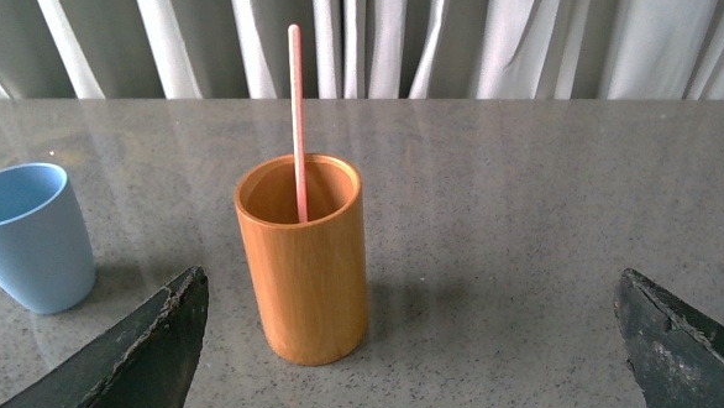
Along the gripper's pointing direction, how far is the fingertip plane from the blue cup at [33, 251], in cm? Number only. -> 19.6
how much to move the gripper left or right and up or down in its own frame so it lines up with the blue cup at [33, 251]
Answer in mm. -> left by 249, then down by 155
